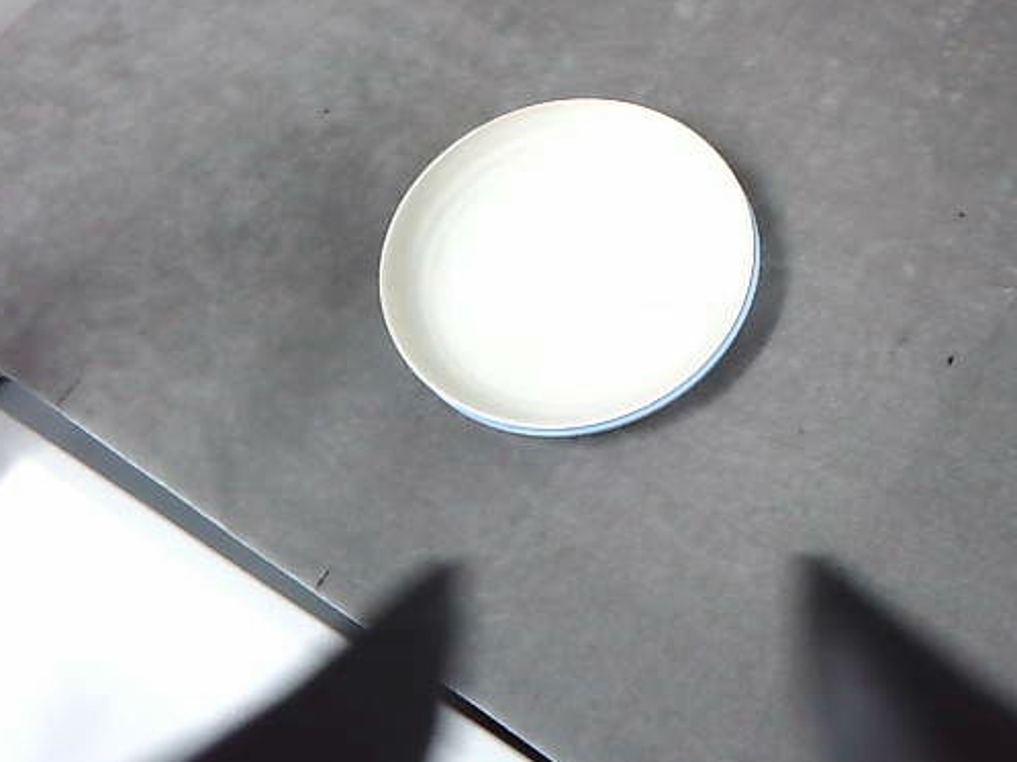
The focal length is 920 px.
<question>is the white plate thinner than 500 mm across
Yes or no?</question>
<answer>yes</answer>
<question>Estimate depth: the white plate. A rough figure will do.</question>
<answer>511 mm</answer>
